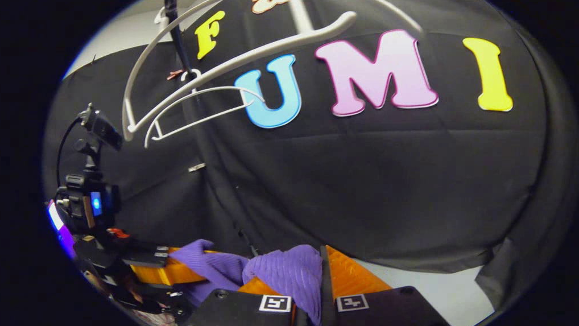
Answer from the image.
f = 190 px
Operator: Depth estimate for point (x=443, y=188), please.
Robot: approximately 45.2 centimetres
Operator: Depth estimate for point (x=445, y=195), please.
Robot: approximately 46.2 centimetres
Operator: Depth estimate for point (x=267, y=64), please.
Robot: approximately 60.8 centimetres
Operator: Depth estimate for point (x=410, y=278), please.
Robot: approximately 67.1 centimetres
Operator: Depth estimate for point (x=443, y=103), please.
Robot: approximately 33.9 centimetres
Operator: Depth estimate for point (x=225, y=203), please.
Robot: approximately 109.1 centimetres
